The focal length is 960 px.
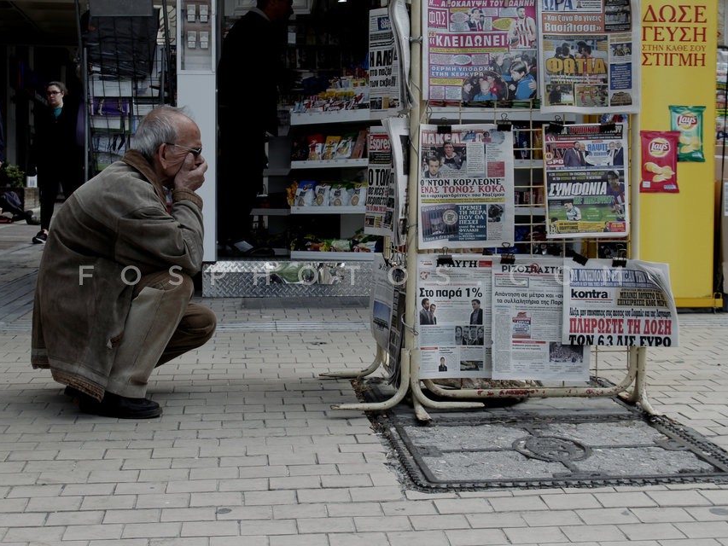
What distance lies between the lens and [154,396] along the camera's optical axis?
529 centimetres

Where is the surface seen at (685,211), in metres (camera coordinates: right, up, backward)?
(2.67, 0.51, -8.03)

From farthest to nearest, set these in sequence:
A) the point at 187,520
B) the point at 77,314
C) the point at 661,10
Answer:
the point at 661,10 > the point at 77,314 > the point at 187,520

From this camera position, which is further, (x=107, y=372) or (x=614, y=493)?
(x=107, y=372)

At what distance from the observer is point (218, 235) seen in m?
9.15

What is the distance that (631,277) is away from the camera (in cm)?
476

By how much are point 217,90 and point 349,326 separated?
2555 mm

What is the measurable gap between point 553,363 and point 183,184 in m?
2.06

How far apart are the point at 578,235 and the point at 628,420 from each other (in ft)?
3.23

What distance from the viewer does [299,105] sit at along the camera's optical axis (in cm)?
931

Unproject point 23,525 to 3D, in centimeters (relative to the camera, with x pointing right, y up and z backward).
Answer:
(-122, -90, -343)

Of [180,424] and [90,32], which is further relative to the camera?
[90,32]

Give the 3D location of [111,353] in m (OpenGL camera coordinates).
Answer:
(-1.23, -0.39, -4.66)

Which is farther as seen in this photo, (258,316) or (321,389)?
(258,316)

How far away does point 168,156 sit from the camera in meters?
4.77

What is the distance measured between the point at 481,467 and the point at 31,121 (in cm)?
2750

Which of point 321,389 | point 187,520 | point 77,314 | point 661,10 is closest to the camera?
point 187,520

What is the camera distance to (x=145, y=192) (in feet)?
15.1

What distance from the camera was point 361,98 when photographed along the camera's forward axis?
8.90 m

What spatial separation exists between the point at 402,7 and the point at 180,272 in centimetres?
168

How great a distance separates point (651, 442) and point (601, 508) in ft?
3.12

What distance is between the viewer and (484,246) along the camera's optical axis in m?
4.64

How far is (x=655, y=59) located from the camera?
7836 millimetres
